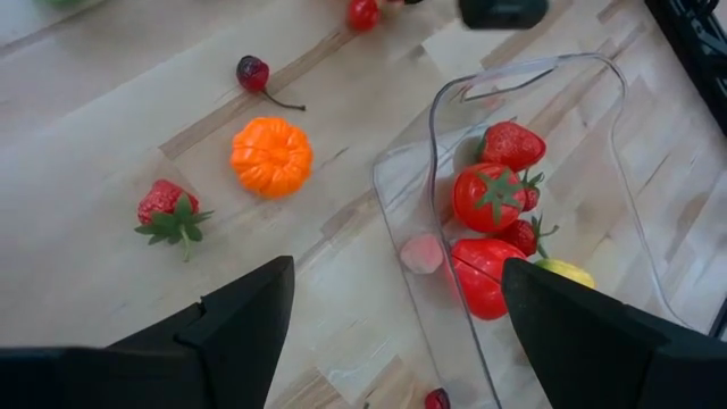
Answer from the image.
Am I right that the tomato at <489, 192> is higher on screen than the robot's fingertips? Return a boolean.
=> True.
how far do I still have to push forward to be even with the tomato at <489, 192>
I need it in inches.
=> Roughly 6.3 inches.
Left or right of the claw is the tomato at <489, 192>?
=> Right, that's it.
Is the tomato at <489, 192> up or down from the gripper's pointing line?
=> You'd move down.
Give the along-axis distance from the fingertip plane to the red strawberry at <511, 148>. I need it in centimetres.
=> Approx. 19.7 centimetres.
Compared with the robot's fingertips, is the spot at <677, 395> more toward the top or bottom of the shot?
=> The spot at <677, 395> is nearer the bottom of the shot than the robot's fingertips.
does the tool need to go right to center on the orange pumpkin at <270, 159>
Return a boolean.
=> false
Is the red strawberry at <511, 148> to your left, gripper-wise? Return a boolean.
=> false
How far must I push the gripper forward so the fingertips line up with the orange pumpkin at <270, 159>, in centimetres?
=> 12.6 centimetres more.
